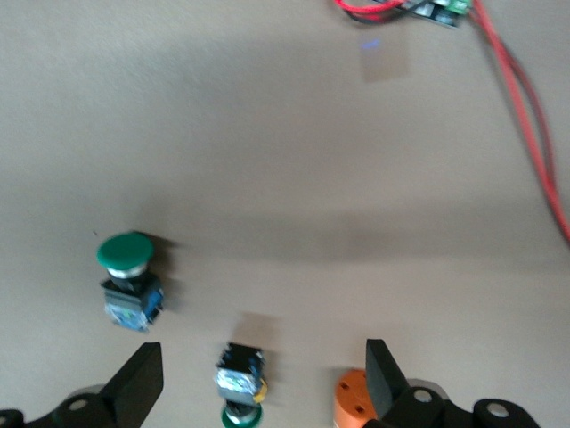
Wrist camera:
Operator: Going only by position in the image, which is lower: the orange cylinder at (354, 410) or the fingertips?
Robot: The orange cylinder at (354, 410) is lower in the image.
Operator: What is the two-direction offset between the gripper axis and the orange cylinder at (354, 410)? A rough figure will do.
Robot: To line the gripper up with the orange cylinder at (354, 410) in its own frame, it should move 6 cm to the right and 9 cm down.
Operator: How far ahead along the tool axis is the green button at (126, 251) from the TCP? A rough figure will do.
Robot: Moving straight along its axis, the tool tip reaches the level of the green button at (126, 251) after 9 cm.
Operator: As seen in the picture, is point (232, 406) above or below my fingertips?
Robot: Point (232, 406) appears below the fingertips in the picture.
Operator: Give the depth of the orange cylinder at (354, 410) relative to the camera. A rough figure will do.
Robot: In camera coordinates, the orange cylinder at (354, 410) has a depth of 26 cm.
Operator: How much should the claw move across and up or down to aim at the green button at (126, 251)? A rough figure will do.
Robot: To face the green button at (126, 251) head-on, the hand should translate 11 cm to the left and 3 cm up.
